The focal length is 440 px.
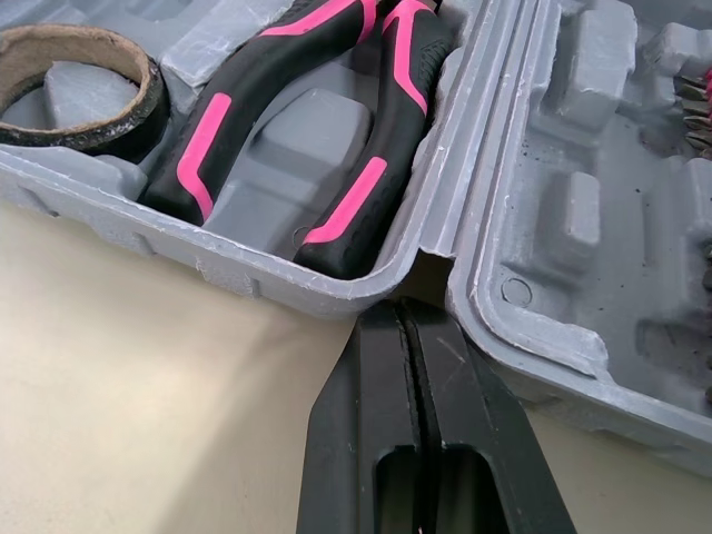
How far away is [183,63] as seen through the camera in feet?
0.363

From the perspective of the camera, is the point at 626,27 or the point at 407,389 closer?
the point at 407,389

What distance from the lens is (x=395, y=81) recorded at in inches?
4.49

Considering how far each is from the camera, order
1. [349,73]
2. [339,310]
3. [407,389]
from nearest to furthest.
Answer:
[407,389]
[339,310]
[349,73]

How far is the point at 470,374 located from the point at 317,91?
0.085 m

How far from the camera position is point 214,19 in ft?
0.399

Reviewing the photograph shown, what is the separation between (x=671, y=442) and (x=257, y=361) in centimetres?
8.0

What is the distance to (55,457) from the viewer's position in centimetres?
8.1

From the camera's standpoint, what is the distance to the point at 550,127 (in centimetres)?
12.8

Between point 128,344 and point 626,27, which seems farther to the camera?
point 626,27

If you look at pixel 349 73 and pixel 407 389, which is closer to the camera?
pixel 407 389

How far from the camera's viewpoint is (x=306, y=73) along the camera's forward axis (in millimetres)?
124

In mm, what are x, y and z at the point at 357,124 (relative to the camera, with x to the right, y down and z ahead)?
(-1, -38, 114)

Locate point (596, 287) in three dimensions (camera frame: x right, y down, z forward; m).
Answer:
(0.059, 0.004, 0.108)

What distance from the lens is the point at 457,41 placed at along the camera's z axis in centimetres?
13.1

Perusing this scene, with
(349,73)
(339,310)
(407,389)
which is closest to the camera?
(407,389)

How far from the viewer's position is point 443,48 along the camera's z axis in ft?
0.415

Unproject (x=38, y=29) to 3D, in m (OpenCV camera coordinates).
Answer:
(-0.080, -0.060, 0.107)

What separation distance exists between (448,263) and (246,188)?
5.4cm

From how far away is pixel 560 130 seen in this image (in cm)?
12.8

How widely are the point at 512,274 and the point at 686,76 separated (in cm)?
10.4

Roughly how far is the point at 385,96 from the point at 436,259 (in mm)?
53
